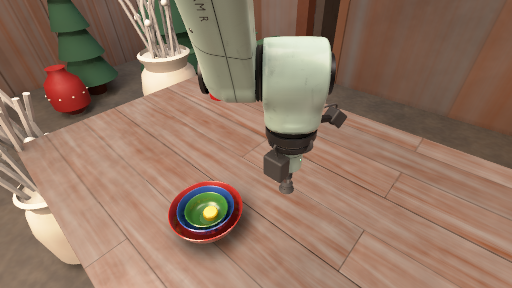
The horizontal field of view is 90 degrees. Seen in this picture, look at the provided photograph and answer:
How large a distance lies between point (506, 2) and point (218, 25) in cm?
270.4

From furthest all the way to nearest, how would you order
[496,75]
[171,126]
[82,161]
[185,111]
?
[496,75] > [185,111] > [171,126] > [82,161]

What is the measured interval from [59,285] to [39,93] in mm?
2770

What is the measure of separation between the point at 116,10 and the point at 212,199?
3.896m

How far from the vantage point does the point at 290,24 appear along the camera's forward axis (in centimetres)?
316.9

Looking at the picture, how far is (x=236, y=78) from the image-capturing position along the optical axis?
25.5 centimetres

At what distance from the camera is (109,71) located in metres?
2.937

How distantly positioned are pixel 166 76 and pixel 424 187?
189.1 cm

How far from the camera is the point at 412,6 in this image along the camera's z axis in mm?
2267

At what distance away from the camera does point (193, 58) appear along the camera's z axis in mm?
3022

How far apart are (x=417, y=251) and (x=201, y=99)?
1.025 metres

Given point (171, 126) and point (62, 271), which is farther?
point (62, 271)

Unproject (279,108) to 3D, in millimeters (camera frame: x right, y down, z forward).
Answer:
(27, -41, 292)

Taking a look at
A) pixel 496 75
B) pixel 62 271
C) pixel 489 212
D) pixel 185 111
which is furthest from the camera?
pixel 496 75

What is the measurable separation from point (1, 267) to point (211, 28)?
1.982 metres

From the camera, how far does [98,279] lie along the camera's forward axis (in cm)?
57.5

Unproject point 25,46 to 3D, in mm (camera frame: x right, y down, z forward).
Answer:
(-2694, -1140, 2978)

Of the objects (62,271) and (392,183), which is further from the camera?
(62,271)

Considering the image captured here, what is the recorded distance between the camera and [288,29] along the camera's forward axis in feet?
10.570

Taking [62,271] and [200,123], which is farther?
[62,271]

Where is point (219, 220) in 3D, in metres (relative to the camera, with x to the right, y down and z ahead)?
(-0.089, 0.187, 0.623)

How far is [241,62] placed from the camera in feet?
0.756

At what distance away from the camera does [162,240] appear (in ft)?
2.126
